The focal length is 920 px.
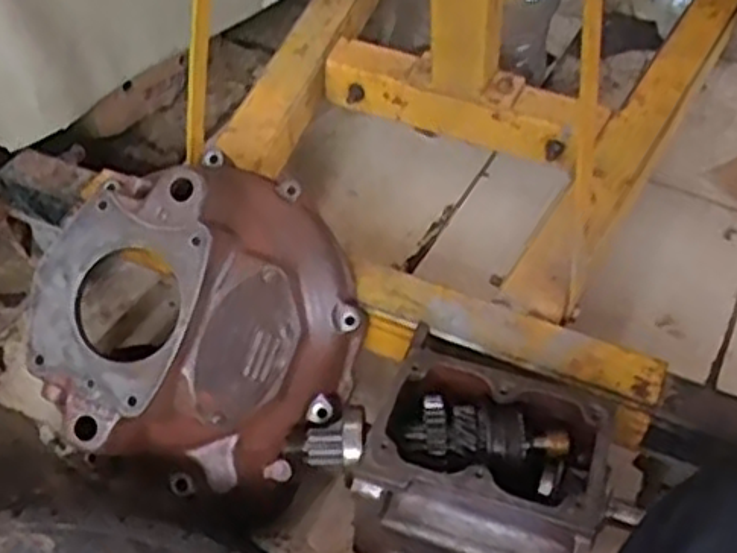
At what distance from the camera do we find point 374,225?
1.311 meters

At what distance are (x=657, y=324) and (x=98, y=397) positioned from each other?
2.305ft

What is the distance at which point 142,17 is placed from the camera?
1.223 meters

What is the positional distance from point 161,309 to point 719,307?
738mm

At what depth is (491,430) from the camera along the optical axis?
2.761 ft

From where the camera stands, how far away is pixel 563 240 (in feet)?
3.212

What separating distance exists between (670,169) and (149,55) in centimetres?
76.4

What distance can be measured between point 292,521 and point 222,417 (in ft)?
0.582

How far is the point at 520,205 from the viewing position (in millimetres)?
1382

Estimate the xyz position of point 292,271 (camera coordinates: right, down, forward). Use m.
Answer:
(-0.075, -0.005, 0.904)

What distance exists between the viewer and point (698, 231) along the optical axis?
1.319 m

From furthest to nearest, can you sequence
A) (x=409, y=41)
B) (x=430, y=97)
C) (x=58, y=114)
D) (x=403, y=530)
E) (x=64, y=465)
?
1. (x=409, y=41)
2. (x=430, y=97)
3. (x=58, y=114)
4. (x=64, y=465)
5. (x=403, y=530)

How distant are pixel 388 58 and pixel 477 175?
0.217 meters

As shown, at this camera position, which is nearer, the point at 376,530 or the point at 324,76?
the point at 376,530

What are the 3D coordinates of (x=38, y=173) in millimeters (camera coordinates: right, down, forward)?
(-401, -125, 1101)

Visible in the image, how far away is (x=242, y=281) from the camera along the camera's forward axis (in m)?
0.857

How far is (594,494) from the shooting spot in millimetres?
784

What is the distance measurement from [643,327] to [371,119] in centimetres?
48.4

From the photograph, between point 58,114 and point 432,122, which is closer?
point 58,114

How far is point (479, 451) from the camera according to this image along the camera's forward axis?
0.840 meters

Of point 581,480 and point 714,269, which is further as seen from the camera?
point 714,269

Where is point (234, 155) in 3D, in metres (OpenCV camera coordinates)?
(-0.165, -0.149, 1.128)

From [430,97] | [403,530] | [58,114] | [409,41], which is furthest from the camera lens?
[409,41]
